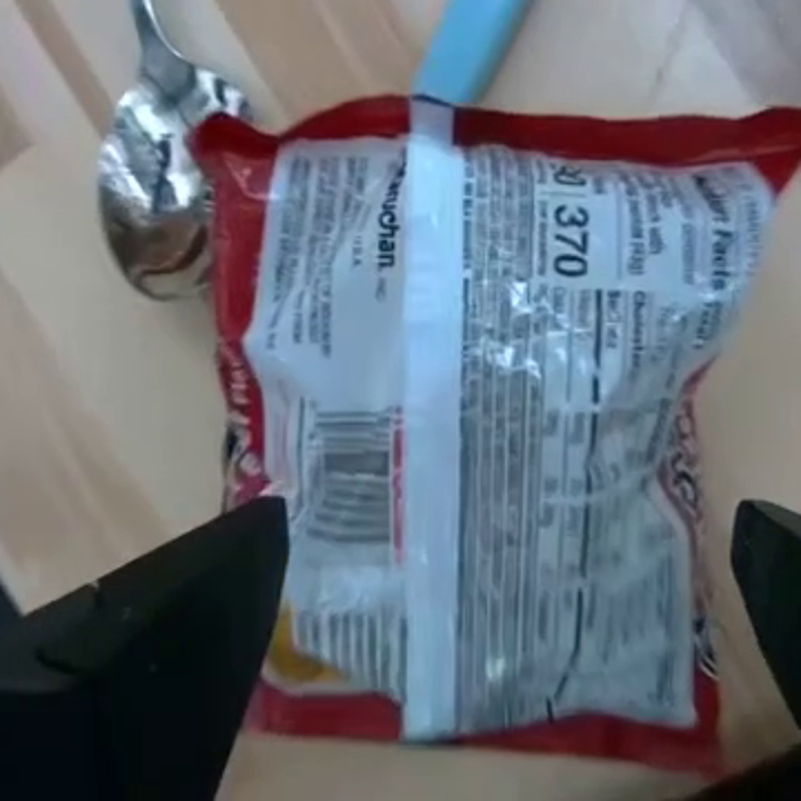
Prompt: Sideways and up-down adjustment to point the claw at the spoon? Report lengths in mm.
Response: left 79 / up 42

Prompt: My fingers vs the packet: how far apart, left to right? Report lengths in mm.
Response: left 4

Prompt: In gripper-forward terms, how far away is the packet from the tips? Report lengths in mm. Just the number.
Response: 28

